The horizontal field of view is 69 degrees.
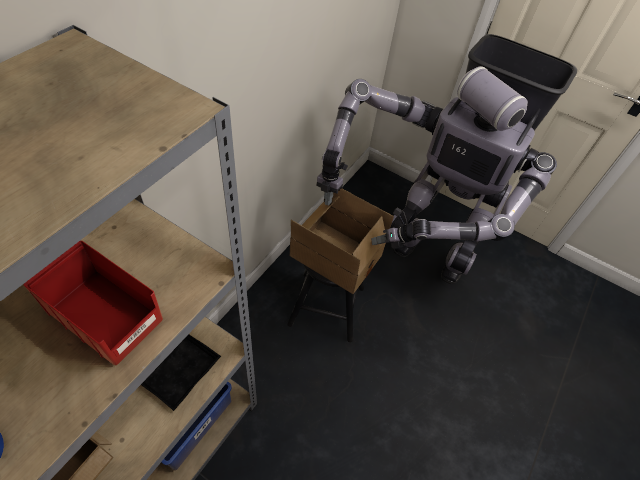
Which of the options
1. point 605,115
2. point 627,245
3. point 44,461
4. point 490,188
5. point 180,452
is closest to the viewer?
point 44,461

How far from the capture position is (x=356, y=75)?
228.7cm

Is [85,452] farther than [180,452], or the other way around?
[180,452]

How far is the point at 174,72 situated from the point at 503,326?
1.990 m

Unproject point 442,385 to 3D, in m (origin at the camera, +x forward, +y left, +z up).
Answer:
(2.195, -0.577, -0.686)

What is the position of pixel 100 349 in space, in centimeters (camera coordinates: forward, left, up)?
(96.3, 45.4, -22.6)

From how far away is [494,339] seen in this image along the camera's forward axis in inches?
93.03

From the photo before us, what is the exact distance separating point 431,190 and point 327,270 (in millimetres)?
687

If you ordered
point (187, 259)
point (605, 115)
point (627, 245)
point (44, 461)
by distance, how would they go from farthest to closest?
point (627, 245)
point (605, 115)
point (187, 259)
point (44, 461)

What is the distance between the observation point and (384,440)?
2025 mm

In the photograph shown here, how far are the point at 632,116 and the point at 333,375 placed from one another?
1763 mm

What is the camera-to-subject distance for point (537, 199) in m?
2.588

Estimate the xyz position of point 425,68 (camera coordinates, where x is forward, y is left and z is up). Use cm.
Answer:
(244.8, -55.4, 90.1)

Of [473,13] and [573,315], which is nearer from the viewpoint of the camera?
[473,13]

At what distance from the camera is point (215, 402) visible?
6.449 feet

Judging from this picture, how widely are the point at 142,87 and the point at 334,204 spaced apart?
4.129ft

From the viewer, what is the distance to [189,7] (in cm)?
117.8

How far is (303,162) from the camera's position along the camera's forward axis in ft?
7.419

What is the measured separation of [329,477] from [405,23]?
2.151 metres

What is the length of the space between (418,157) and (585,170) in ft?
2.997

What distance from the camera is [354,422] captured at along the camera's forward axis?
6.763 feet

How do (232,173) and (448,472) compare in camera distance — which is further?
(448,472)

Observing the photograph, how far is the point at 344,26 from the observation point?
193.1cm
